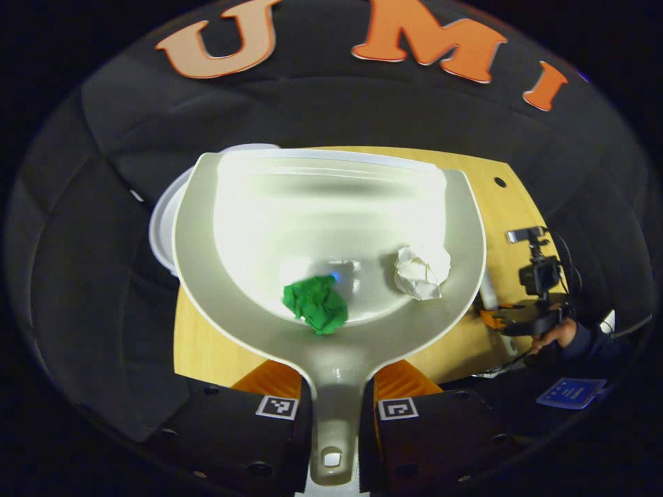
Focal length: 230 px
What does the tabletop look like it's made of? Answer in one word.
Wood
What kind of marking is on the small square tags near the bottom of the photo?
They have black and white blocky patterns, like fiducial markers.
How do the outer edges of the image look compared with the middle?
Much darker, with black corners
Could you check if the white dustpan seen at (x=335, y=207) is closer to the camera than 400 mm? Format: JSON
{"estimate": true}
what's the real distance pixel (x=245, y=186) to the white dustpan seen at (x=335, y=207)
Give it in mm. Format: JSON
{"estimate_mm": 73}
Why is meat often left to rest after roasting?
So the juices redistribute
